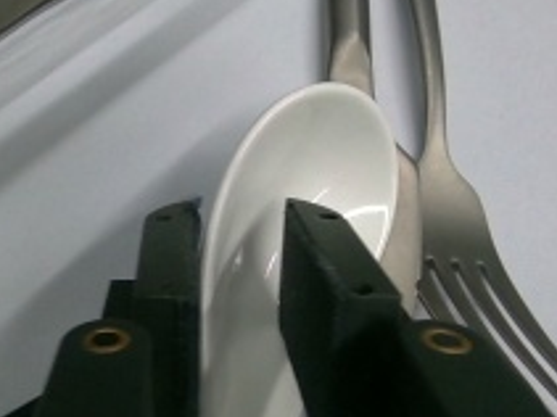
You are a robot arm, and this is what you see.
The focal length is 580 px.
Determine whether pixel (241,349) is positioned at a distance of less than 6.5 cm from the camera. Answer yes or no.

no

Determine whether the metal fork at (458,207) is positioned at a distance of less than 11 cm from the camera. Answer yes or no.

no

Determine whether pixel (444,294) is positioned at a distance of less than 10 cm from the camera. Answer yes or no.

no

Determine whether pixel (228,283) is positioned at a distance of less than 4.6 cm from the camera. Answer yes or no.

no

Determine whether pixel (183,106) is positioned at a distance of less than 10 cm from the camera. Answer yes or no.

no

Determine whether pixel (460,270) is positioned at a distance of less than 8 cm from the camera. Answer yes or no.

no

